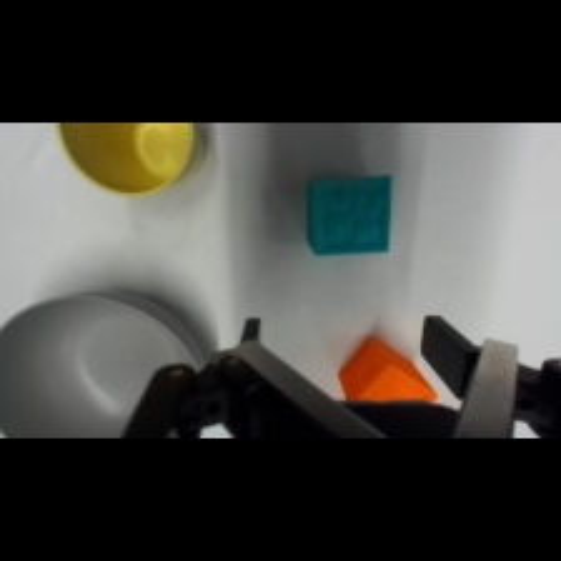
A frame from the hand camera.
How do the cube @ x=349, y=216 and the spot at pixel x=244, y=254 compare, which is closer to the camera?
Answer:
The cube @ x=349, y=216.
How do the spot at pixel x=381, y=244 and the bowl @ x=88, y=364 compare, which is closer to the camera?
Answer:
The spot at pixel x=381, y=244.
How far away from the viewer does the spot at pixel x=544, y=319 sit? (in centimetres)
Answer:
29.7 cm.
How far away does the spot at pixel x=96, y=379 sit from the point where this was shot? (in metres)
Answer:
0.300 m.
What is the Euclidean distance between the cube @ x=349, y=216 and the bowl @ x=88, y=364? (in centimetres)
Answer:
27.9 cm.
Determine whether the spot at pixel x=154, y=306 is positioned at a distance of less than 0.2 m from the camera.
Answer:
No.
